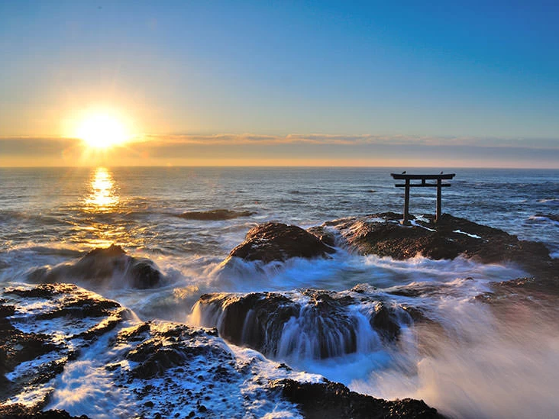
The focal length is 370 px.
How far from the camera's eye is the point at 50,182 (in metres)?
77.3

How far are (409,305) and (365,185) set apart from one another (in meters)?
66.2

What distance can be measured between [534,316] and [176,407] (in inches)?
329

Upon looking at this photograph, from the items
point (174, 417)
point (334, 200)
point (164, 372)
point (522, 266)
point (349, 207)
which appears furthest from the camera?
point (334, 200)

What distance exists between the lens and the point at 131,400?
214 inches

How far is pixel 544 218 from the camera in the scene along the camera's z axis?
2584 centimetres

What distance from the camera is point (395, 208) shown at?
35.3 meters

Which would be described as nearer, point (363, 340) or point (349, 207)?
point (363, 340)

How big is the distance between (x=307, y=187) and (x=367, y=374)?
5925 centimetres

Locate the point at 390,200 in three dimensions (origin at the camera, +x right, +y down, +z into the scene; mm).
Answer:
(13276, -1081, 44062)

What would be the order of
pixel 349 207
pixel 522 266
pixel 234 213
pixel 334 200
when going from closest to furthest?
pixel 522 266 → pixel 234 213 → pixel 349 207 → pixel 334 200

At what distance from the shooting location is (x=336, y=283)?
13.4 meters

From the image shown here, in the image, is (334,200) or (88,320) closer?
(88,320)

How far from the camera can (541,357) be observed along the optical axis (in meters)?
7.54

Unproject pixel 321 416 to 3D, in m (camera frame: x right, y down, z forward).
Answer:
(0.57, 2.85, 5.07)

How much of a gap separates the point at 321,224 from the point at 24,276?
1544 centimetres

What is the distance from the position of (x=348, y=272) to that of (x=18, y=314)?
10.6 m

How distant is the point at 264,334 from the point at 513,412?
4.80 meters

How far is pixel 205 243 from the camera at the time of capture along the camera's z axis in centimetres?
1997

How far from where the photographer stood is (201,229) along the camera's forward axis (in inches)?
941

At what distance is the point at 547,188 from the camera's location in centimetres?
6094

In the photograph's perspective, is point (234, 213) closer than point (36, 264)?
No

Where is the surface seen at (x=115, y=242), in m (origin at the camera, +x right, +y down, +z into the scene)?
(-9.17, 1.85, 20.66)
